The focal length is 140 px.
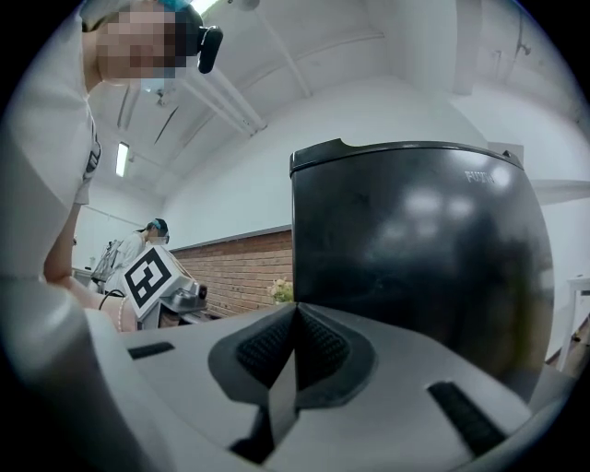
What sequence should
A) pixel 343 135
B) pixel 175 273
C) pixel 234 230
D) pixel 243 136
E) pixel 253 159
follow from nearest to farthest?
pixel 175 273 < pixel 343 135 < pixel 234 230 < pixel 253 159 < pixel 243 136

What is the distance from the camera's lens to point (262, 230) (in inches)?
41.29

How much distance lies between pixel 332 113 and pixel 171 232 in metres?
3.033

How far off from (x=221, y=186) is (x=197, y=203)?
583 mm

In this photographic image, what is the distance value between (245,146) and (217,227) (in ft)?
3.547

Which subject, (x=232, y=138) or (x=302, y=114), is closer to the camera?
(x=302, y=114)

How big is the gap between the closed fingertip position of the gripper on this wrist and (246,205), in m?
1.216

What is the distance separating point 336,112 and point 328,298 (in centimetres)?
154.0

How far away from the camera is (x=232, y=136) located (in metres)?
1.837

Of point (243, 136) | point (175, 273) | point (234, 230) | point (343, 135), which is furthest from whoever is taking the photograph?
point (243, 136)

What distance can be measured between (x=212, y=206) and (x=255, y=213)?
2.607ft

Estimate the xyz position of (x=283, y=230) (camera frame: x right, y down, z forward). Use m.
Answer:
(-0.098, -0.039, 1.004)

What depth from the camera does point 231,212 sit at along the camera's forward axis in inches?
50.07

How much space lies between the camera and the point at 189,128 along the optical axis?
61.98 inches

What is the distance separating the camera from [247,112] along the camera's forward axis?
1.273m

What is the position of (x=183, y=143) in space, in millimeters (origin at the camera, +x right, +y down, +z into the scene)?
(-1998, -1628, 1791)

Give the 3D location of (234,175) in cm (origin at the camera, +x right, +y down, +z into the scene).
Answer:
(-70.8, -67.9, 143.5)

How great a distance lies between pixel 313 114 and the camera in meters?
1.140

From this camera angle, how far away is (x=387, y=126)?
0.763 metres

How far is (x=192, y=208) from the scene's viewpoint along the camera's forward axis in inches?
70.43

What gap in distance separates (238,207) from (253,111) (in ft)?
3.978

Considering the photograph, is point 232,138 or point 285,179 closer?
point 285,179

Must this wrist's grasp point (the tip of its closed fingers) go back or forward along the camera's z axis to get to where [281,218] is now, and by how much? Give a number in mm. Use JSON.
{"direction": "forward", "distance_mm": 869}

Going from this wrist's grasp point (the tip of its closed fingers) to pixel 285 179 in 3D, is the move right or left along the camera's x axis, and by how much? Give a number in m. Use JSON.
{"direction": "left", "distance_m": 0.085}

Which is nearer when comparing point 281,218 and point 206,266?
point 281,218

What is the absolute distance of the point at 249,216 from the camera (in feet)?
3.733

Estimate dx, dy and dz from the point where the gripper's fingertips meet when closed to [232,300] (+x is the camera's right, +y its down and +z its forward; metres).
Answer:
(-0.597, 0.565, 1.067)
